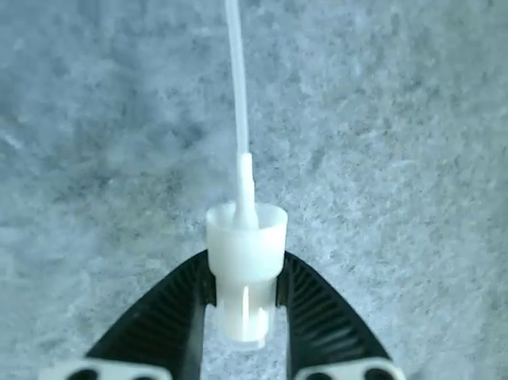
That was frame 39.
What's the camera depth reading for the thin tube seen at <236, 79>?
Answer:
5.2 in
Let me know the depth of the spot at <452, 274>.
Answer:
8.9 in
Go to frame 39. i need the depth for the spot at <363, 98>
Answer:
6.2 in
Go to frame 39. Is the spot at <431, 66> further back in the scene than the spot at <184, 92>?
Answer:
yes
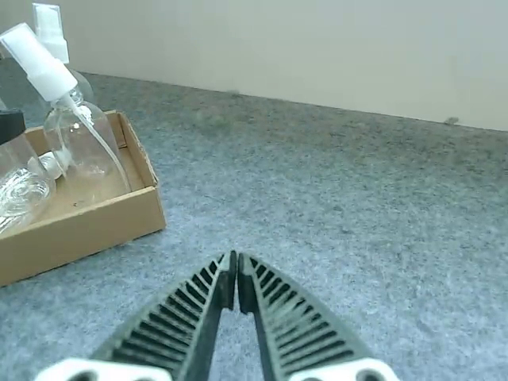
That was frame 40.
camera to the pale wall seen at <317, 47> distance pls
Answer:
16.0 in
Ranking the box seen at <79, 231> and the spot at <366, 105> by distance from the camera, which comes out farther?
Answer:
the spot at <366, 105>
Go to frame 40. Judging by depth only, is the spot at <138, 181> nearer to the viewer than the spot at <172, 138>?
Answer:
yes
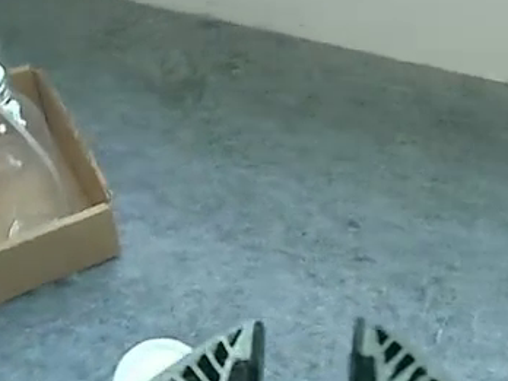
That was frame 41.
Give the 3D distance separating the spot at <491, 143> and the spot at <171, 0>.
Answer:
11.7 in
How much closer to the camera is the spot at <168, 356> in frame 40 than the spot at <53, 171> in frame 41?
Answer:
11.4 in
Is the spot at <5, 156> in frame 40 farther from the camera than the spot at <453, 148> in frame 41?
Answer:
no
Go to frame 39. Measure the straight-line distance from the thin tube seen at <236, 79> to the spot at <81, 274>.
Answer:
3.6 in
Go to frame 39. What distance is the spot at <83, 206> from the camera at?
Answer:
4.9 in
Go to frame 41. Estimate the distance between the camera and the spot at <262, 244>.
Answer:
15.5 in
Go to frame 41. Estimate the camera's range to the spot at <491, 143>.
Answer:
17.7 in
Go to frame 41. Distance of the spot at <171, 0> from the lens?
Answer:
22.7 in
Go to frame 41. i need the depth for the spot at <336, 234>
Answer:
15.7 in
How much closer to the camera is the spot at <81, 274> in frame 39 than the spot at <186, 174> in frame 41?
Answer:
12.0 in
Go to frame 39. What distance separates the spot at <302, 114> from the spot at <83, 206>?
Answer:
3.6 in
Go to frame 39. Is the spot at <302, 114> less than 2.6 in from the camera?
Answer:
no
